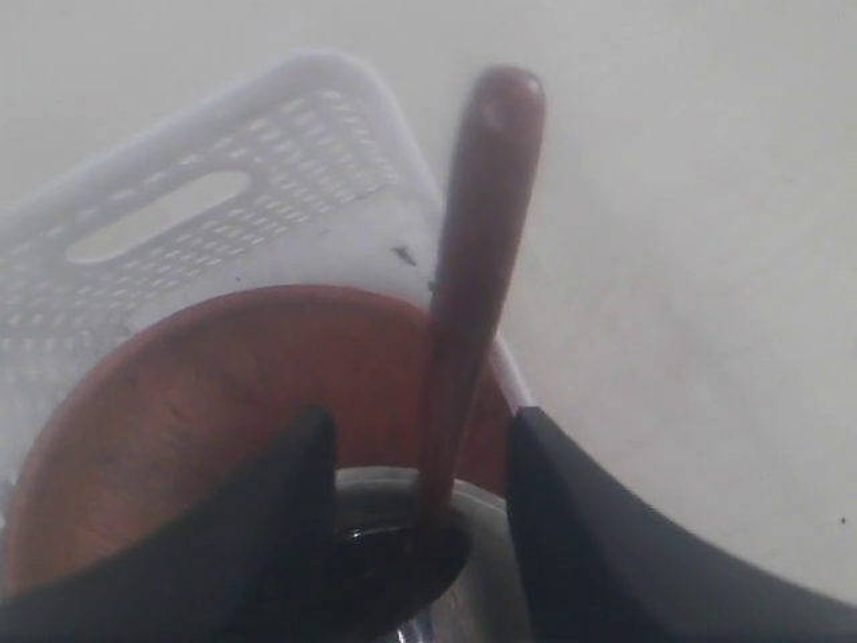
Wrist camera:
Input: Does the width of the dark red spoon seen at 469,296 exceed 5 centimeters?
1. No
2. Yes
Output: 1
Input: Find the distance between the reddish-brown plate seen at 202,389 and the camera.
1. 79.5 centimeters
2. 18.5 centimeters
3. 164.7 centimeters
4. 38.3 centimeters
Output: 2
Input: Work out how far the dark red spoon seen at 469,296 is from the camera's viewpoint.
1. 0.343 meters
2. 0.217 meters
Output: 2
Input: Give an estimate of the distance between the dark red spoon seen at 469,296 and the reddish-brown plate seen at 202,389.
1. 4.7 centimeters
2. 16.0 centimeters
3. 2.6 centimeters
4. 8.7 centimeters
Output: 4
